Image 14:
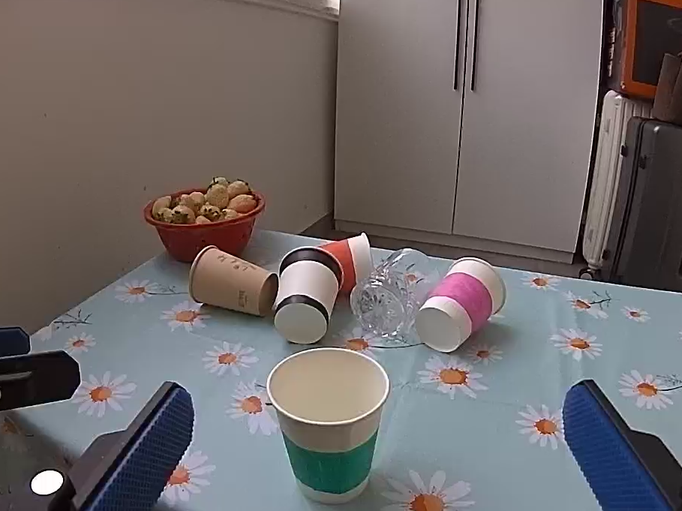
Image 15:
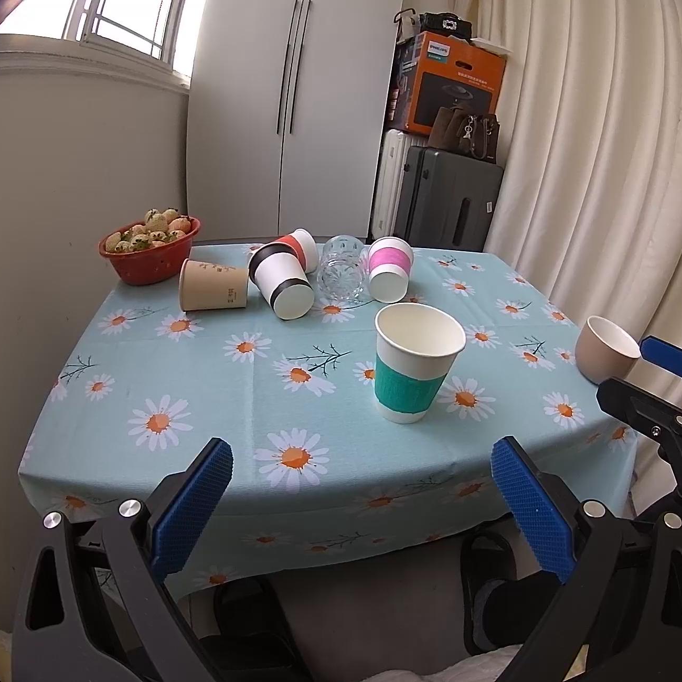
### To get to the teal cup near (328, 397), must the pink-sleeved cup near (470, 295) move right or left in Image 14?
left

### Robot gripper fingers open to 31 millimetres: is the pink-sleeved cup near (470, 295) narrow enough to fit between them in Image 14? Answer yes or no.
no

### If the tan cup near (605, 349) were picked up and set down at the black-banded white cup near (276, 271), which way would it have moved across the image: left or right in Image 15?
left

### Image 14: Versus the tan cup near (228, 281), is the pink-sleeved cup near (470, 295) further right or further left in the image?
right

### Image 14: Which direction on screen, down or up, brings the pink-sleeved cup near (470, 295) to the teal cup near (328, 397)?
down

